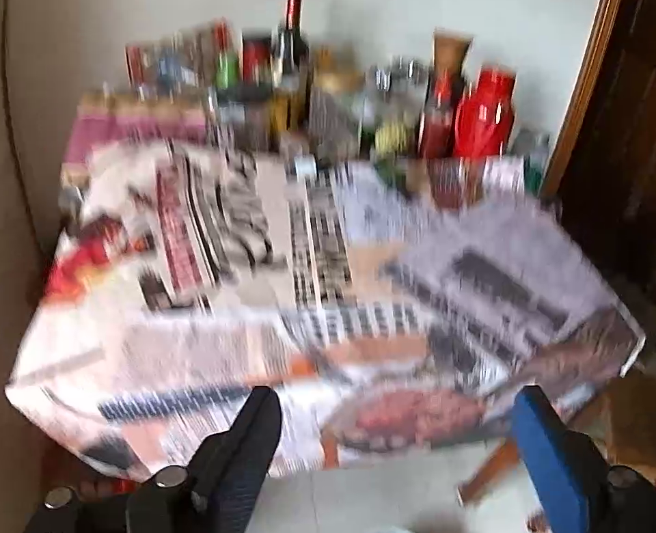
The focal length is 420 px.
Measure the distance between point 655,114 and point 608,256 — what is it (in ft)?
2.553

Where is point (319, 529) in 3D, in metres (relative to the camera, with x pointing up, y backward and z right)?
(-0.647, -0.899, -0.045)

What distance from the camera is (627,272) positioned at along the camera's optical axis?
5.508 ft

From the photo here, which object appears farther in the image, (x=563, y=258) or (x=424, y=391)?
(x=563, y=258)

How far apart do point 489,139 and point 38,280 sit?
1.194 m

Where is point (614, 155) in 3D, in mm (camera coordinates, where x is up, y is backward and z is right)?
(559, -1617, 1342)

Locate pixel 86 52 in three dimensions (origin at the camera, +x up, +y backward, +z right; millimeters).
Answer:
(508, -794, -603)

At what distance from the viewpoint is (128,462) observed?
0.460m

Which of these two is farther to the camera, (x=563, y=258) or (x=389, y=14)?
(x=389, y=14)

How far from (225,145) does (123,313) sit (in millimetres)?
316

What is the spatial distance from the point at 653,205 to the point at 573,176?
0.499 m

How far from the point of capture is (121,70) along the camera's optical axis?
0.844 m

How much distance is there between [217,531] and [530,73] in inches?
46.82

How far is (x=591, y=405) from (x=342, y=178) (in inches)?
29.49

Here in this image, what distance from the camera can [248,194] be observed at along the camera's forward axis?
645mm

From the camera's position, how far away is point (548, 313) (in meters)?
0.467

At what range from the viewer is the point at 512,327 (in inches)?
17.68

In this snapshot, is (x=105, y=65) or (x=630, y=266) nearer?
(x=105, y=65)

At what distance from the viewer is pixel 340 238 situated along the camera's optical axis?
0.567m

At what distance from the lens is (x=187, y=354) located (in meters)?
0.415

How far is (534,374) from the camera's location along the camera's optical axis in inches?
16.57

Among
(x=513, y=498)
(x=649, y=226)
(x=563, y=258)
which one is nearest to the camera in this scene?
(x=563, y=258)

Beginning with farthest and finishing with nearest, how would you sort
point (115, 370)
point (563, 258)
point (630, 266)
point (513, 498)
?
point (630, 266), point (513, 498), point (563, 258), point (115, 370)
